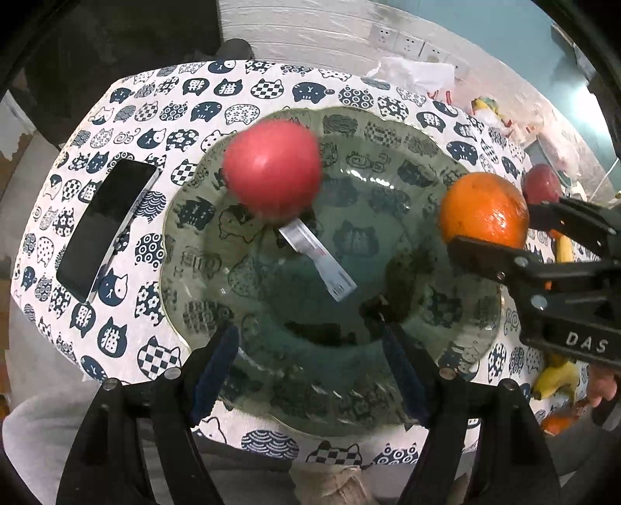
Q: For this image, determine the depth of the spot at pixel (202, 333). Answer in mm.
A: Roughly 159 mm.
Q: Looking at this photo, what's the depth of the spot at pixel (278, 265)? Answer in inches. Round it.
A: It's 7 in away.
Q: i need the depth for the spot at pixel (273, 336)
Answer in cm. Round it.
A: Roughly 17 cm from the viewpoint.
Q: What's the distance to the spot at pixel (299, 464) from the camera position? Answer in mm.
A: I'd say 126 mm.
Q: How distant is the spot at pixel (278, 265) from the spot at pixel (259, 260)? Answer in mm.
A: About 17 mm.
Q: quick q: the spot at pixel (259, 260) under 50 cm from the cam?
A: yep
